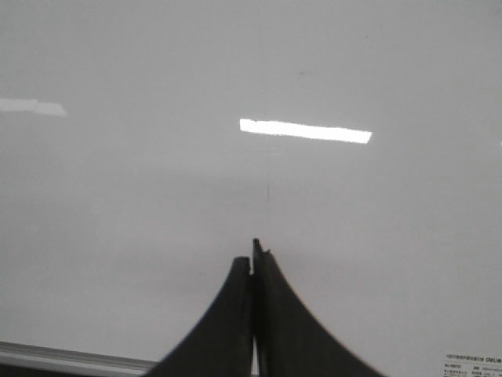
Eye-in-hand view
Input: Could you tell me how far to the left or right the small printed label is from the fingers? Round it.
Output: I'd say 17 cm to the right.
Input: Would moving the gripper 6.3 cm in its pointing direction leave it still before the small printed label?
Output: Yes.
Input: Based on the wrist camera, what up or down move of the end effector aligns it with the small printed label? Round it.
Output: 18 cm down in the tool frame.
